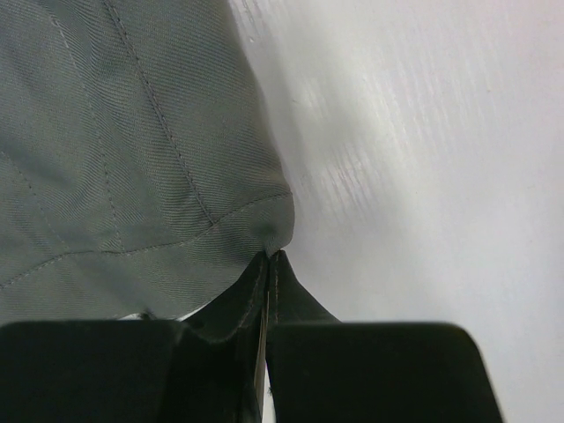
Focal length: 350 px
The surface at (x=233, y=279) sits 16.1 centimetres from the camera.
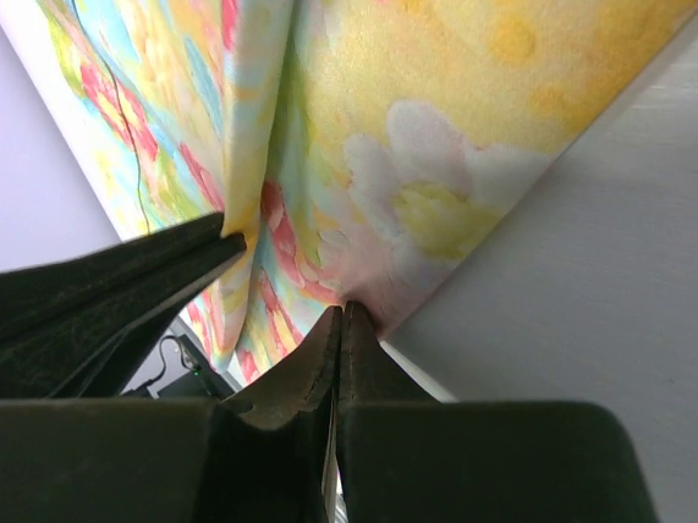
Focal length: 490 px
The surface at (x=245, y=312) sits 21.2 centimetres from the camera.
